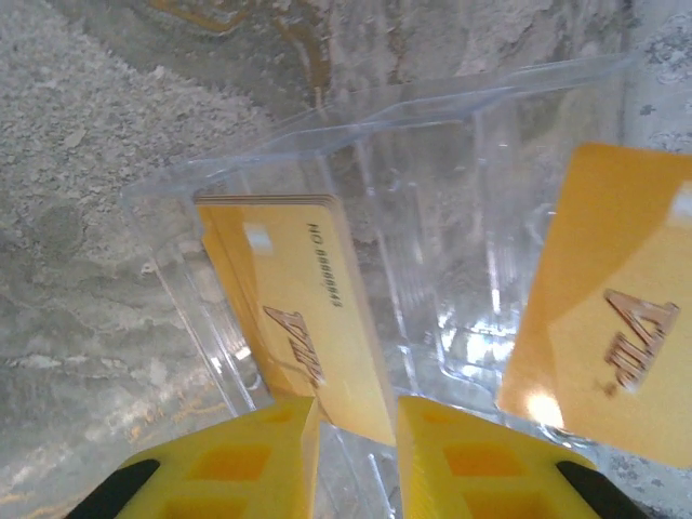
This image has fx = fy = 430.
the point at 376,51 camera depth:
177 millimeters
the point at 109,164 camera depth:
114 millimeters
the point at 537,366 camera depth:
120 millimeters
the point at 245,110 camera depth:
140 millimeters
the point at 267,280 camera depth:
125 millimeters
